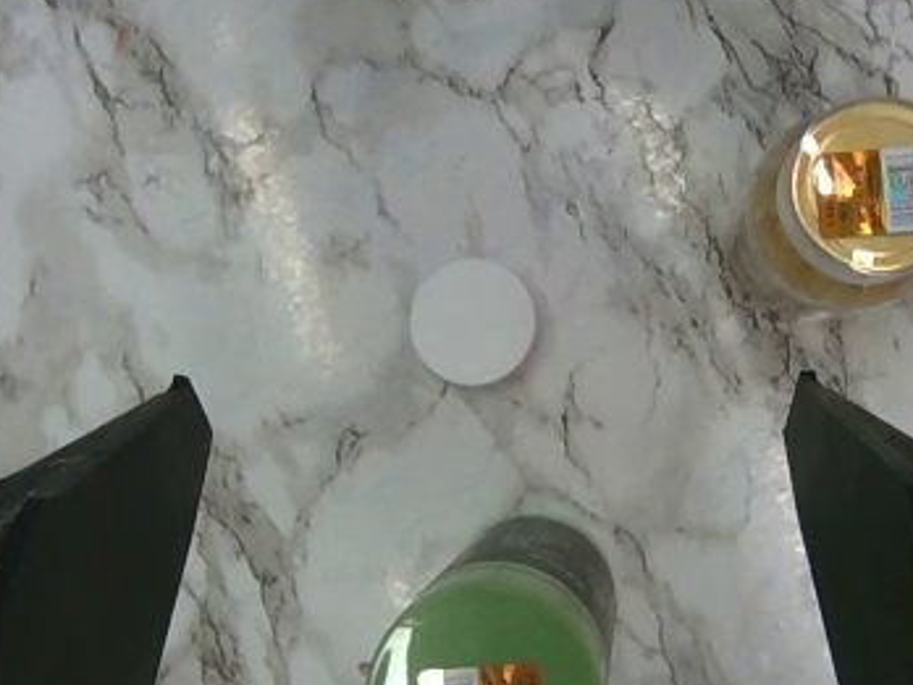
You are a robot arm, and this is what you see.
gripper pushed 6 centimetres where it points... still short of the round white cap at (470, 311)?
Yep.
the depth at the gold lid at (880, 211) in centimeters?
21.9 centimetres.
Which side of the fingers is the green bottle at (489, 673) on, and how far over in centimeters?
0.3 centimetres to the left.
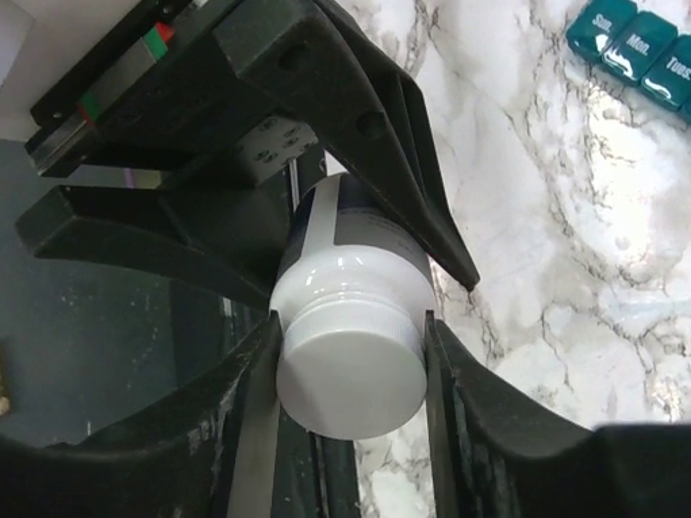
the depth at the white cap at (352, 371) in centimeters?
13.2 centimetres.
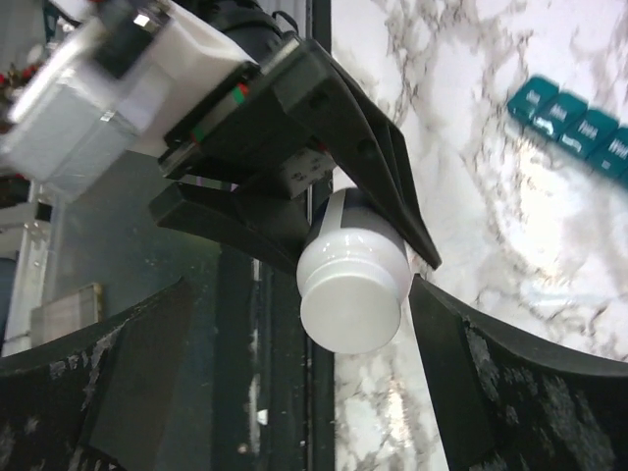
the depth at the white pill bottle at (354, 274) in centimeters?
14.0 centimetres.
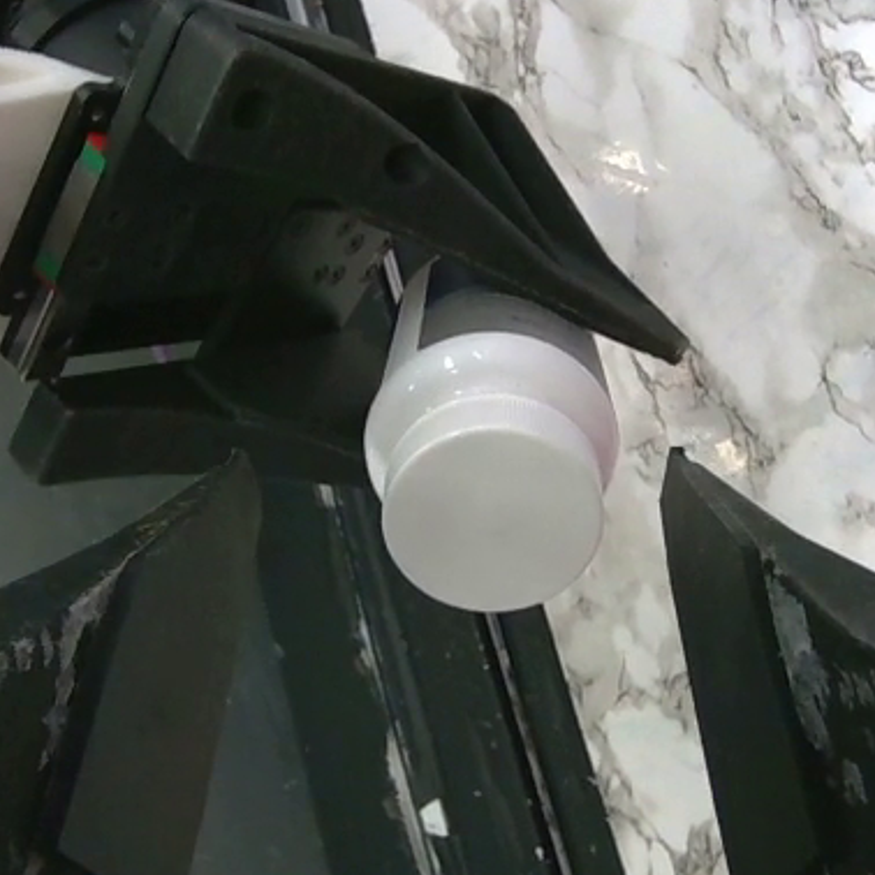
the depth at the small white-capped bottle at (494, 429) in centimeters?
15.0 centimetres.
